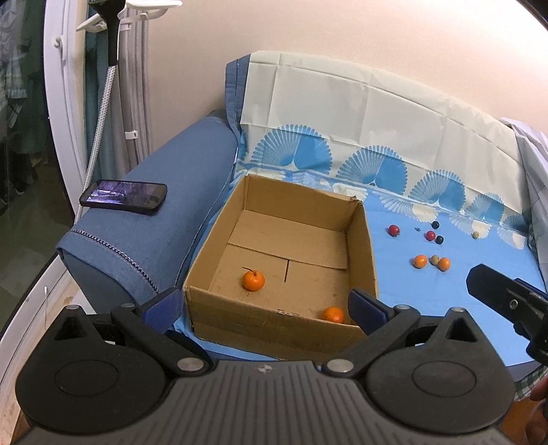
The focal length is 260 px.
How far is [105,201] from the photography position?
0.369 meters

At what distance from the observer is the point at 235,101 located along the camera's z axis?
76.7cm

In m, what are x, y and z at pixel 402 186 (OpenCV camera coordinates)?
(0.494, -0.156, 0.828)

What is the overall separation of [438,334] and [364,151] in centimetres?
82.6

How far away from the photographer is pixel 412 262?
600 millimetres

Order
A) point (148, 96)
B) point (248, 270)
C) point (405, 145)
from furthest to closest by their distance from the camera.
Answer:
1. point (148, 96)
2. point (405, 145)
3. point (248, 270)

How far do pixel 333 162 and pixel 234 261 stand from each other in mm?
515

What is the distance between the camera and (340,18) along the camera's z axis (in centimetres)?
66.8

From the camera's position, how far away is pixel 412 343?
82 mm

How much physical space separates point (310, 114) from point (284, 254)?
0.491 m

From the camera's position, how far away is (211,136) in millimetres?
697

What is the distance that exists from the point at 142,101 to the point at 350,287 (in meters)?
1.066

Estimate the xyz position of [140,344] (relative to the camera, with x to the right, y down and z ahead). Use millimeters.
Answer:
(-40, 37, 67)

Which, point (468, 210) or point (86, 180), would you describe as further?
point (468, 210)

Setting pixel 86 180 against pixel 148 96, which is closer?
pixel 86 180

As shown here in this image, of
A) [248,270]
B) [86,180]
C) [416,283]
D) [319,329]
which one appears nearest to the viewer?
[319,329]

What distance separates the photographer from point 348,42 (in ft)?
2.373

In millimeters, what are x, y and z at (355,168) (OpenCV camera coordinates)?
(304, -205, 820)

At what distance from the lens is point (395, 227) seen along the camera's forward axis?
2.199 ft

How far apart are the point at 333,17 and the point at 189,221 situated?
87.9 cm

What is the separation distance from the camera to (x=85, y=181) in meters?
0.676

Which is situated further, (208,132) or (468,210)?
(468,210)

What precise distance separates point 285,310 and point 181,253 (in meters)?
0.214
